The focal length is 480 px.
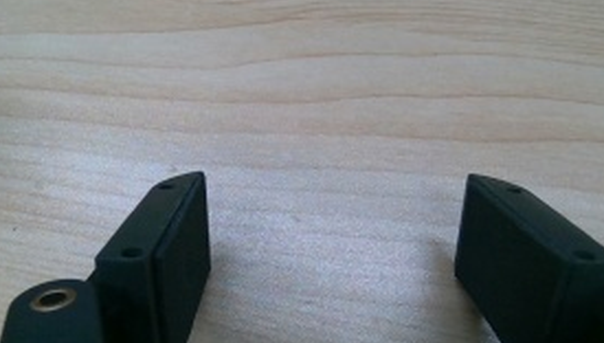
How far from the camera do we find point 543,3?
0.161 meters

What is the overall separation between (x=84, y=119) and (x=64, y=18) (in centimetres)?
4.2

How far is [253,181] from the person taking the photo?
0.398ft

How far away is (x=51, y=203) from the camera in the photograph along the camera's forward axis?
0.381ft

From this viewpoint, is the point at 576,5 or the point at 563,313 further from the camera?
the point at 576,5

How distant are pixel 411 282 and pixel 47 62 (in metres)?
0.119

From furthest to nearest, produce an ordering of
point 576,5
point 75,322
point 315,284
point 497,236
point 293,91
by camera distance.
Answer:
point 576,5 → point 293,91 → point 315,284 → point 497,236 → point 75,322

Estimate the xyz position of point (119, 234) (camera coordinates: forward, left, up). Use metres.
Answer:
(0.072, 0.028, -0.010)

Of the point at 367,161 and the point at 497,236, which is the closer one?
the point at 497,236

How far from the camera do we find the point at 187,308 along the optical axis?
7.9 centimetres

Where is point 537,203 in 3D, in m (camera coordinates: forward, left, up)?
(0.083, -0.041, -0.006)

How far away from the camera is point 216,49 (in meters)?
0.144

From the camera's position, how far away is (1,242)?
110 mm

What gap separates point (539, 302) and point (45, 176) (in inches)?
4.47

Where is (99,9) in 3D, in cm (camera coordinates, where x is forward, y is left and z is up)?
(15.2, 6.4, 5.1)

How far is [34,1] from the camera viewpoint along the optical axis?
153 millimetres

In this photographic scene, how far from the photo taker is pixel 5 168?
12.1 cm

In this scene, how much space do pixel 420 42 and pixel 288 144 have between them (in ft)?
0.182

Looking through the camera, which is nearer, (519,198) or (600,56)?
(519,198)

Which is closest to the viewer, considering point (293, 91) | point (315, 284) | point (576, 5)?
point (315, 284)

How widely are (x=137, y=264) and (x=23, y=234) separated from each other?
6.5cm

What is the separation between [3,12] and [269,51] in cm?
8.6

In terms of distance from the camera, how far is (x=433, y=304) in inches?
4.17
